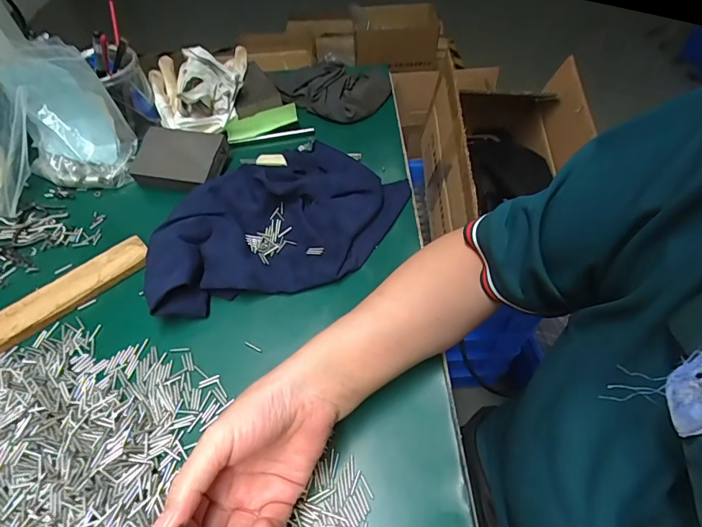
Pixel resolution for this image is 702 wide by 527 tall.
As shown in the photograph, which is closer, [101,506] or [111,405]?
[101,506]

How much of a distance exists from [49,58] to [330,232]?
35.4 centimetres

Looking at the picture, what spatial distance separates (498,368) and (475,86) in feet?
2.444

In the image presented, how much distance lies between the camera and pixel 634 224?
0.210 meters

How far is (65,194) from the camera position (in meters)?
0.490

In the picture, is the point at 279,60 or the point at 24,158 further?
the point at 279,60

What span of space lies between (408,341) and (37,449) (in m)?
0.301

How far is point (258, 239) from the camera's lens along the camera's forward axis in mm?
432

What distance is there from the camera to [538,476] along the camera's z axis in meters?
0.246

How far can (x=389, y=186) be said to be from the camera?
18.73 inches

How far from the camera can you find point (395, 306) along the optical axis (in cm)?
31.5

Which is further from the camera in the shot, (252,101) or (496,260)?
(252,101)

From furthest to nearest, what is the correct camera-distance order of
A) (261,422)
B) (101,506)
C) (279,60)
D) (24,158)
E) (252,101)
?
(279,60)
(252,101)
(24,158)
(101,506)
(261,422)

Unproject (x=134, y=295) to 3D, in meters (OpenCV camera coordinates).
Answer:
(-0.210, 0.031, 0.399)

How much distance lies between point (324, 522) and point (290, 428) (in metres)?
0.080

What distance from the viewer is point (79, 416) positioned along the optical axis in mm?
332

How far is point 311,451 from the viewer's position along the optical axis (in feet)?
0.879

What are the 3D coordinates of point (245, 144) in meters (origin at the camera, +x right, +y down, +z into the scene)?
(-0.138, -0.156, 0.536)

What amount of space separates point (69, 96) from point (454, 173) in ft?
1.661

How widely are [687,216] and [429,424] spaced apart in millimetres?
221

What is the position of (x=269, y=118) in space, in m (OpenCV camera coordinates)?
(-0.108, -0.191, 0.540)

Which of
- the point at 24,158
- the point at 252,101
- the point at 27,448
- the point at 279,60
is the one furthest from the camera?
the point at 279,60

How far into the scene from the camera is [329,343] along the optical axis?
0.290 metres
